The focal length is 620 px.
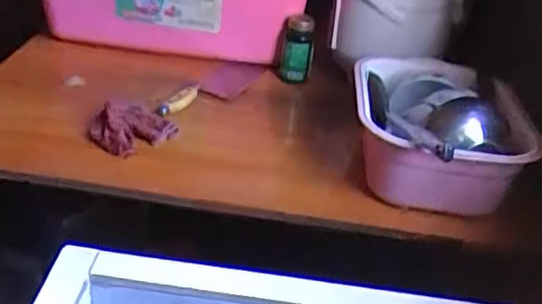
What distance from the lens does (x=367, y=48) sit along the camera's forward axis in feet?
3.745

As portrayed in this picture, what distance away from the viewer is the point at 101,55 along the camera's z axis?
43.25 inches

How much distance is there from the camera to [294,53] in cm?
110.4

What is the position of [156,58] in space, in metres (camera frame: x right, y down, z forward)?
(-0.199, -0.163, 1.078)

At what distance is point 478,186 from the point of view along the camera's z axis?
772 millimetres

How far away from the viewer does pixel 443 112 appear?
80.6 centimetres

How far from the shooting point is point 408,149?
0.753 metres

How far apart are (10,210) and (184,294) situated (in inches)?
33.62

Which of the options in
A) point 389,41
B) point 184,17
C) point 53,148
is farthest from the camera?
point 389,41

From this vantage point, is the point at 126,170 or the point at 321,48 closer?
the point at 126,170

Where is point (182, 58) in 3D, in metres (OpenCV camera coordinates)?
(-0.157, -0.165, 1.095)

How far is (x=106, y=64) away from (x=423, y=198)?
621mm

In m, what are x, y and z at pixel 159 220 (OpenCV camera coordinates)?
(-0.145, 0.090, 0.811)

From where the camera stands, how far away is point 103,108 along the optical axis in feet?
2.871

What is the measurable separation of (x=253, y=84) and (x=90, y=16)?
30.1 centimetres

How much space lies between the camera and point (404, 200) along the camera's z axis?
31.85 inches

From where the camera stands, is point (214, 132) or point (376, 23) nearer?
point (214, 132)

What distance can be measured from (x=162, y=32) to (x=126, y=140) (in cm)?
27.4

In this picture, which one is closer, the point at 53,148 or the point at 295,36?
the point at 53,148

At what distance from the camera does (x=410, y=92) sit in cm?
91.8

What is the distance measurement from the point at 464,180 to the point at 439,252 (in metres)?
0.096

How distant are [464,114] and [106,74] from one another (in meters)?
0.649

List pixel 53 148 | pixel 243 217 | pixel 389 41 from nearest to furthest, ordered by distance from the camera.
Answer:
pixel 243 217 → pixel 53 148 → pixel 389 41
